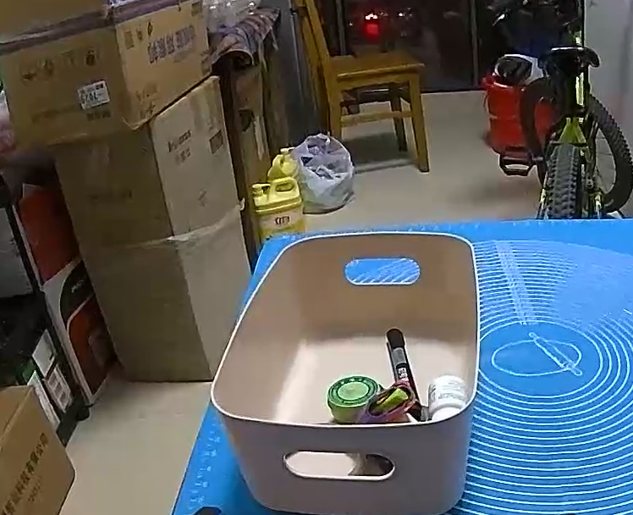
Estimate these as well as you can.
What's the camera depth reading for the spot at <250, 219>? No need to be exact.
1.7 metres
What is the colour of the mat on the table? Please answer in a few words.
Blue with white markings
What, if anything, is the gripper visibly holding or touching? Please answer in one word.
Nothing
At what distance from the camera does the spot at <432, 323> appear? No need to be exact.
0.7 metres
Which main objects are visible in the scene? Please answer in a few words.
Storage basket, cardboard boxes, chair, bicycle, bucket, plastic bag, yellow jugs
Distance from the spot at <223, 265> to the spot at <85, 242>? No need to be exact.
0.3 metres
